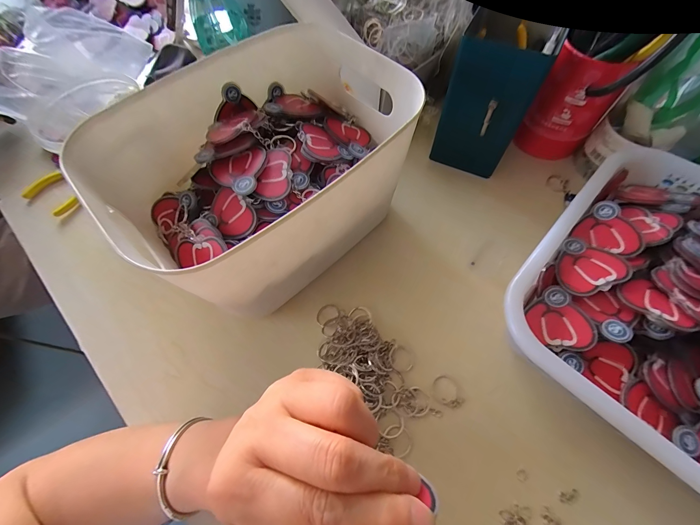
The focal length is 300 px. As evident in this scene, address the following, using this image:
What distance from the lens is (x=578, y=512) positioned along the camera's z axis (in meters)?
0.233

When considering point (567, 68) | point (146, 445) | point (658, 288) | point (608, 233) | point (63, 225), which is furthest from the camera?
point (63, 225)

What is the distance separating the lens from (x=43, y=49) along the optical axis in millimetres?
281

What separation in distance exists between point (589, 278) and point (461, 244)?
0.123m

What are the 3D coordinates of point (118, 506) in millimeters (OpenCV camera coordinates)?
(-156, 164, 199)

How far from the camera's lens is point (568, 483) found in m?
0.240

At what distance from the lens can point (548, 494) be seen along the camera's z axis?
23.8 centimetres

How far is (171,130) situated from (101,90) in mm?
184

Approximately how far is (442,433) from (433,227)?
0.211 metres

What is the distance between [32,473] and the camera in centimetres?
21.4

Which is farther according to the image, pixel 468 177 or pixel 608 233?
pixel 468 177

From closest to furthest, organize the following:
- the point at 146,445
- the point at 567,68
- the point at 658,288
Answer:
the point at 146,445, the point at 658,288, the point at 567,68

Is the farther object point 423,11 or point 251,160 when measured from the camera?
point 423,11

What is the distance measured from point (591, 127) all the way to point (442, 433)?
38.7 centimetres

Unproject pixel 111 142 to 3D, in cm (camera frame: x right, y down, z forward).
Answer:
(-19.3, -9.8, 24.1)

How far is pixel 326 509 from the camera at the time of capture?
10.4 centimetres

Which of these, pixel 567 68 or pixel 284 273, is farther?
pixel 567 68

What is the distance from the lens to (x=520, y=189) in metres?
0.401

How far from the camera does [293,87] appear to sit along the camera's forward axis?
31.7 cm

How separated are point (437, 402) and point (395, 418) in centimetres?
4.1

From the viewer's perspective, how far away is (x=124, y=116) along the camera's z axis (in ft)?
0.785

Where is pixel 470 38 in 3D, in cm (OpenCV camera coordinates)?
(11.1, -20.8, 27.5)

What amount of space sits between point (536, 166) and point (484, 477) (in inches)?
14.71
